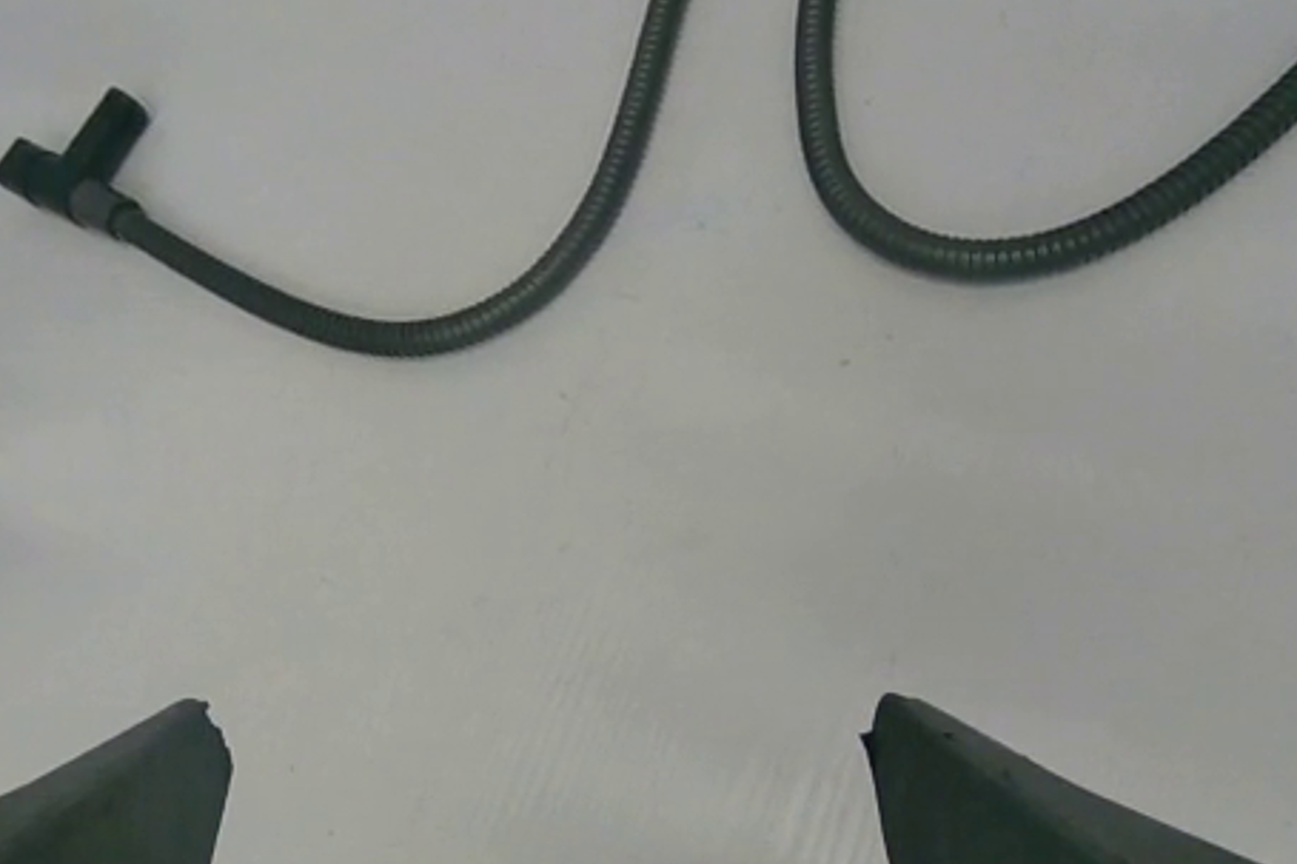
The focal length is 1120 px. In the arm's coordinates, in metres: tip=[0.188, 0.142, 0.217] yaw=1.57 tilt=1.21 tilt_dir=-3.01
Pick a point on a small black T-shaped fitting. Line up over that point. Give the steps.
Small black T-shaped fitting: at (72, 166)
Where the gripper would land: (778, 838)
Gap right in the image ~ -0.288 m
Gap up in the image ~ 0.297 m
Image right, in the arm's axes = (cos(yaw), sin(yaw)) = (cos(1.57), sin(1.57)) = (0.001, 1.000)
Image up, in the arm's axes = (-sin(yaw), cos(yaw)) = (-1.000, 0.001)
Move = gap right * image right + gap up * image up = -0.288 * (0.001, 1.000) + 0.297 * (-1.000, 0.001) = (-0.297, -0.288) m
Target = tip + move = (0.188, 0.142) + (-0.297, -0.288) = (-0.109, -0.146) m
Distance to move = sqrt((-0.297)**2 + (-0.288)**2) = 0.414 m
Lined up already (within 0.02 m)? 0.414 >= 0.02, so no
